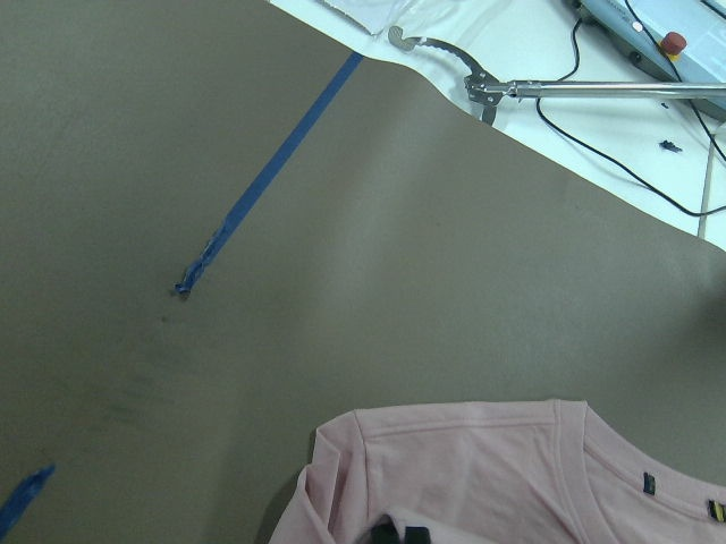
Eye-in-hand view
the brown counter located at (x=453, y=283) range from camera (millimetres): 360
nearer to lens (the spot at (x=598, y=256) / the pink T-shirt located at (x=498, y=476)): pink T-shirt located at (x=498, y=476)
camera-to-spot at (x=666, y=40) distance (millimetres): 679
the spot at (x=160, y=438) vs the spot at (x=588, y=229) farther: spot at (x=588, y=229)
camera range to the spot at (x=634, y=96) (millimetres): 631
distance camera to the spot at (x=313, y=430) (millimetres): 294
